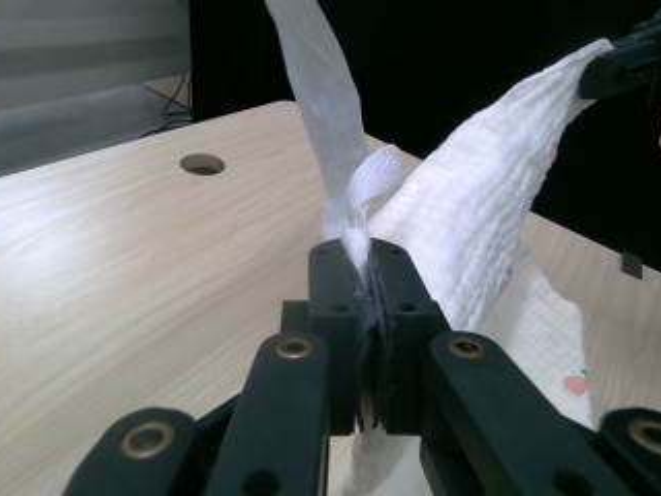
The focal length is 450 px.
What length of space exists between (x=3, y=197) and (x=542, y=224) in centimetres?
55.9

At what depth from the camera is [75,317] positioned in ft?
0.974

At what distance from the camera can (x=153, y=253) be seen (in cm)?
36.3

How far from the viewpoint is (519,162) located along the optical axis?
203mm

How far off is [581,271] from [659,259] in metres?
0.622

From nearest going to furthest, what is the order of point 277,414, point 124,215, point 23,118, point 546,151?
point 277,414 < point 546,151 < point 124,215 < point 23,118

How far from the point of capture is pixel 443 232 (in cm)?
16.0

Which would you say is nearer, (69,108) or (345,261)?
(345,261)

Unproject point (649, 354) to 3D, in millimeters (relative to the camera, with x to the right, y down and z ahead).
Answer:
(273, 91, 393)

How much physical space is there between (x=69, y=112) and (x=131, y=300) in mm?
1858

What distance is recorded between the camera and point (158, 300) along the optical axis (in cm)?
32.5

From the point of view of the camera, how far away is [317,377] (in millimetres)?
63

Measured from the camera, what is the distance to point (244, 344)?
0.310 meters

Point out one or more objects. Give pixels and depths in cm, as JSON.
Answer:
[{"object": "cloth", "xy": [482, 218], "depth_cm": 17.2}]

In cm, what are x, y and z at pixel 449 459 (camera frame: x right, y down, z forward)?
(1.8, 3.2, 6.7)

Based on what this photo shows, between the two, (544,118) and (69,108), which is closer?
(544,118)

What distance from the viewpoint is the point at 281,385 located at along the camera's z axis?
61 millimetres

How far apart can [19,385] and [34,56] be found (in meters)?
1.385
